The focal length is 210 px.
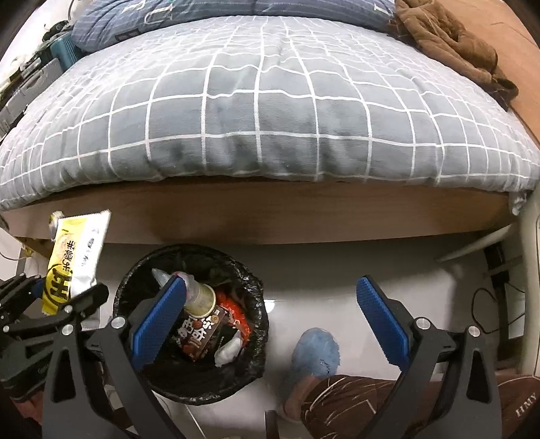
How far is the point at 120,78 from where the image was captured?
16.3 centimetres

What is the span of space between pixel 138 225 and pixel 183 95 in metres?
0.23

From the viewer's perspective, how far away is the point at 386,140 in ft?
0.51

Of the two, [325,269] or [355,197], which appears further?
[325,269]

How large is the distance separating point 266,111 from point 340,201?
0.15 m

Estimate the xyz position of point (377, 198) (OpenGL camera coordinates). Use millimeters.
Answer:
(139, 27, -249)

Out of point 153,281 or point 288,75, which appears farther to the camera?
point 153,281

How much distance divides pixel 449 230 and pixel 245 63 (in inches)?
20.17

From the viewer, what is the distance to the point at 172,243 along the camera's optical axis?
355 mm

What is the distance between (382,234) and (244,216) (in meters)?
0.25

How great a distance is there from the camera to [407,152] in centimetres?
15.8

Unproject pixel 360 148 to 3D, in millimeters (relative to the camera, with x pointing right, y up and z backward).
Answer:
(76, 60, -160)

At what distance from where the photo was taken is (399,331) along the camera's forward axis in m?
0.06

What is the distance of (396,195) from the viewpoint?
24.3 centimetres

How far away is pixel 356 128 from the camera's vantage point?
15.4 centimetres

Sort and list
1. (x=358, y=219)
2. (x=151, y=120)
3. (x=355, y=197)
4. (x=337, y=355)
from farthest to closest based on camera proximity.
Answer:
(x=337, y=355), (x=358, y=219), (x=355, y=197), (x=151, y=120)

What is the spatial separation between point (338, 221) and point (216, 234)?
0.19m

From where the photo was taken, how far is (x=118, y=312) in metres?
0.28

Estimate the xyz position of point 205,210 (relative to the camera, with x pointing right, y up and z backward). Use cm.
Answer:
(-8.1, 1.2, -26.0)

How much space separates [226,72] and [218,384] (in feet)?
1.32

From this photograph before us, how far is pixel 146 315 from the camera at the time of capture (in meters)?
0.07

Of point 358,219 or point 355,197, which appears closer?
point 355,197

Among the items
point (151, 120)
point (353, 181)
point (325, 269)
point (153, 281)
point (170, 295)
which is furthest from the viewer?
point (325, 269)
